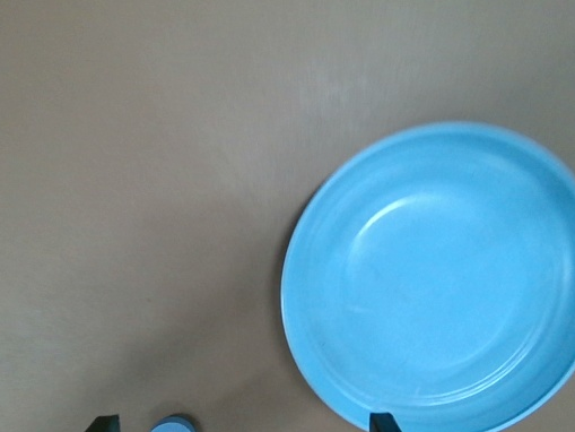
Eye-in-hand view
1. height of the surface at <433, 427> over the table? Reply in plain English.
It's 1.7 centimetres up.
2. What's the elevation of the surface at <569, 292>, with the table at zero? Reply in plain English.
It's 1.5 centimetres up.
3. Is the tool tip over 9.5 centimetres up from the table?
yes
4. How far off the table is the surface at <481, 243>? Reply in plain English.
Its height is 0.0 centimetres.
